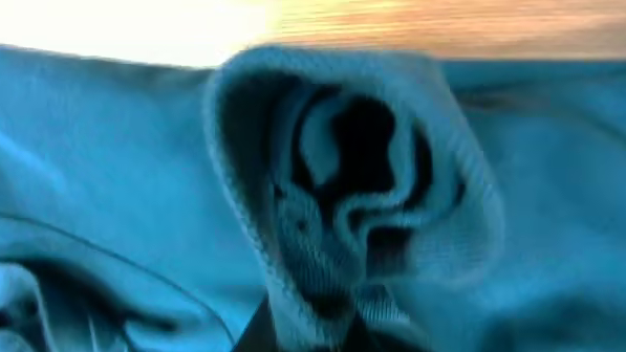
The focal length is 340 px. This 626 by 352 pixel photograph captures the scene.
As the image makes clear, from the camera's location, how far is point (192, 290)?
19.4 cm

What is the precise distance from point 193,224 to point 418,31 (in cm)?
14.9

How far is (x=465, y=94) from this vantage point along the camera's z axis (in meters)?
0.151

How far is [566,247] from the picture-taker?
0.511 ft

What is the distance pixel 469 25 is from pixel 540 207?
0.088 metres

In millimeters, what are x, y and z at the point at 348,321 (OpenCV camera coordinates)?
(7, 29, 68)

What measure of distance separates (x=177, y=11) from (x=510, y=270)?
0.679 ft

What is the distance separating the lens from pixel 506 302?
167 millimetres

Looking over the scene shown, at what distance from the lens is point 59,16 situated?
0.598 feet

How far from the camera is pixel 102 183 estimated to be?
19.5 cm

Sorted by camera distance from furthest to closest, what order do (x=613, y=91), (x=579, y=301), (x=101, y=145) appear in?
1. (x=101, y=145)
2. (x=579, y=301)
3. (x=613, y=91)

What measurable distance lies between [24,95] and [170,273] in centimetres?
13.3

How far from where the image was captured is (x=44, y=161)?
0.197 meters

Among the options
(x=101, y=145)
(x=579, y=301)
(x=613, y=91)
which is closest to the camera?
(x=613, y=91)

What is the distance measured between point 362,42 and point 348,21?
0.037 feet

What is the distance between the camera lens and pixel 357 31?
0.154 meters

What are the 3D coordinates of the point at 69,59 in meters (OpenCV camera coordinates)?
(-0.135, -0.065, 0.186)

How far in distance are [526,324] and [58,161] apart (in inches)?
10.57

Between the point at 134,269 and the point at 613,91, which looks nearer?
the point at 613,91

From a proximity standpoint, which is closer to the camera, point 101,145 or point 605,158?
point 605,158

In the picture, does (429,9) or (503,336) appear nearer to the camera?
(429,9)

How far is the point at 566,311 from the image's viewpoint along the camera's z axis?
163mm

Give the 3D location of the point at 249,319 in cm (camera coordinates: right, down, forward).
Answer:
(-3.5, 7.8, 18.7)
